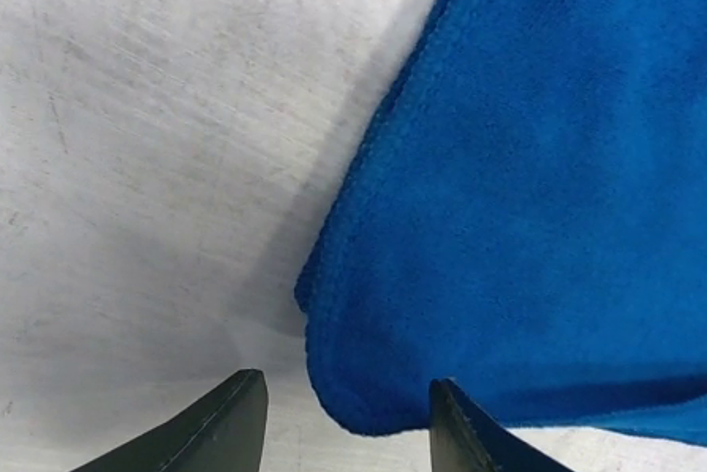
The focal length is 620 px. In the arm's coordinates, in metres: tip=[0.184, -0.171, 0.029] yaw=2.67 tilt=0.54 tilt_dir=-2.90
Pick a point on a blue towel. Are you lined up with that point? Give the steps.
Blue towel: at (601, 220)
Going straight down, the gripper lands at: (342, 384)
Error right in the picture ≈ 0.079 m
Error up in the picture ≈ 0.027 m
Picture right, in the arm's axes = (cos(yaw), sin(yaw)) = (cos(2.67), sin(2.67)) = (-0.891, 0.454)
Picture up, in the arm's axes = (-sin(yaw), cos(yaw)) = (-0.454, -0.891)
Move = error right · picture right + error up · picture up = 0.079 · (-0.891, 0.454) + 0.027 · (-0.454, -0.891) = (-0.083, 0.012) m
Target = tip + move = (0.184, -0.171) + (-0.083, 0.012) = (0.101, -0.159) m
Length of the move = √((-0.083)² + 0.012²) = 0.084 m
Lined up (within 0.02 m)? 0.084 ≥ 0.02, so no
